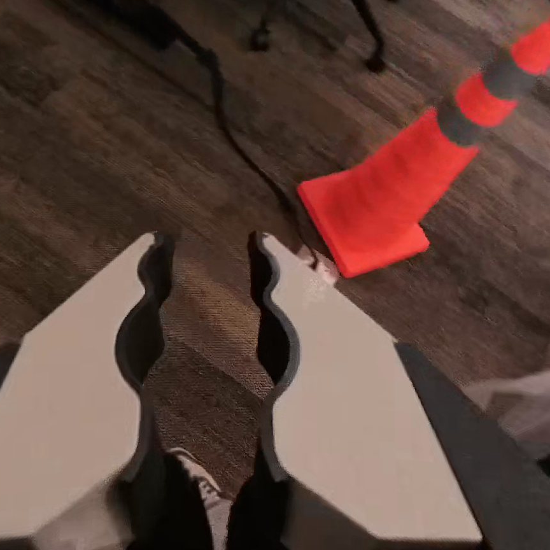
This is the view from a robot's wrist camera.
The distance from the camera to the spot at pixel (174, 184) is 133.9 cm.
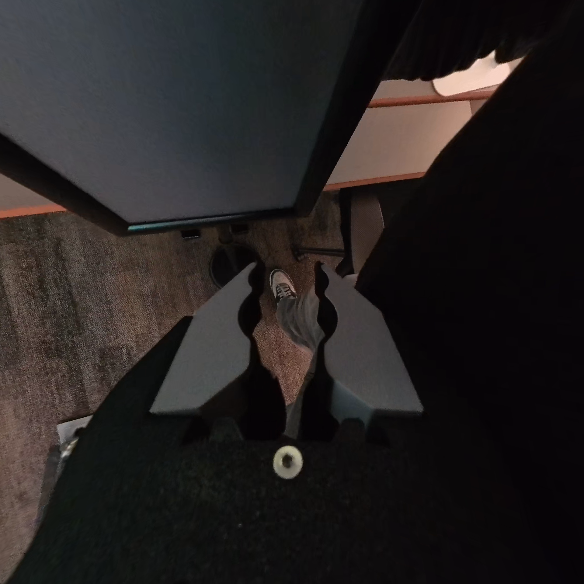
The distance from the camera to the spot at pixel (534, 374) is 9.1 cm.
